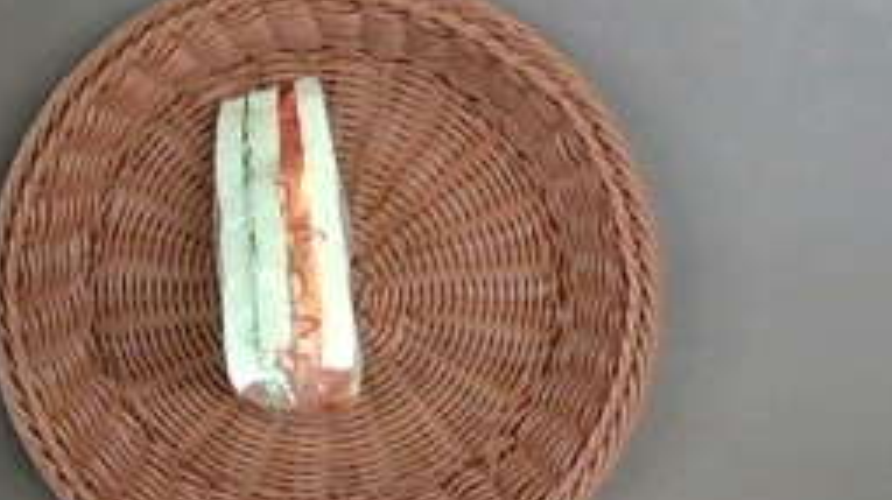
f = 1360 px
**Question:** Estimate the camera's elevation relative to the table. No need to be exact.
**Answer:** 0.63 m

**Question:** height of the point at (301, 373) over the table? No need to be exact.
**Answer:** 0.13 m

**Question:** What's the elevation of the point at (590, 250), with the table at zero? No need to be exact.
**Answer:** 0.04 m

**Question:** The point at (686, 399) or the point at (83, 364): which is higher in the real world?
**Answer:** the point at (83, 364)

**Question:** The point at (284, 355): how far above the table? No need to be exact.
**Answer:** 0.13 m

